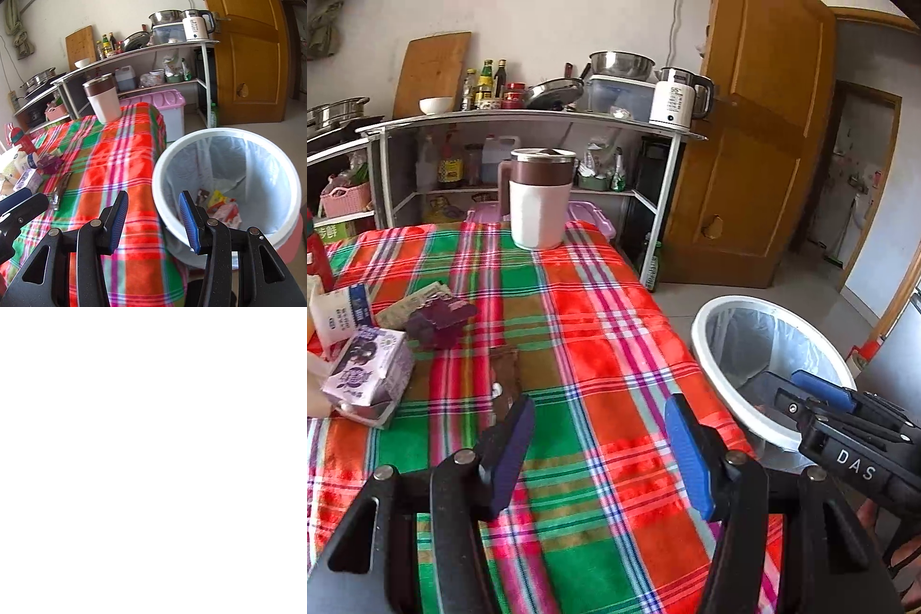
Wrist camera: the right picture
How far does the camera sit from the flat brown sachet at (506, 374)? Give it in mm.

204

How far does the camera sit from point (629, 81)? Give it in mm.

856

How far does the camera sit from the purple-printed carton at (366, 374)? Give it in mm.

142

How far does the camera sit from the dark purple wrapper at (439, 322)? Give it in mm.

192

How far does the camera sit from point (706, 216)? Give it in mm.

1226

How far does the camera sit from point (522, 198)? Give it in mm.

339

